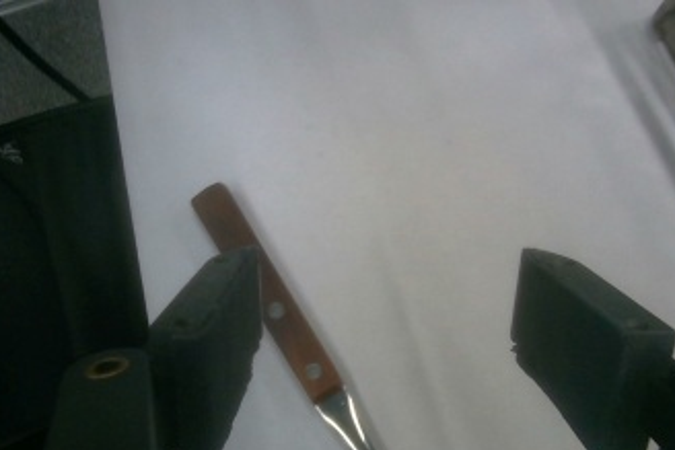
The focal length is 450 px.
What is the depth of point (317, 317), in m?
0.178
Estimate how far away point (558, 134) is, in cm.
19.2
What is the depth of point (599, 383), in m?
0.072
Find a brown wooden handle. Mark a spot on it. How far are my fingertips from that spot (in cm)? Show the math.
Where the fingertips would meet: at (382, 272), depth ≈ 11.2 cm
Brown wooden handle: at (215, 206), depth ≈ 18.6 cm
Ahead = object depth − fingertip depth = 18.6 − 11.2 = 7.4 cm
Right of the fingertips ≈ -6.4 cm
Down from the fingertips ≈ -2.3 cm
Total distance = √(ahead² + right² + down²) = √(7.4² + (-6.4)² + (-2.3)²) = 10.1 cm
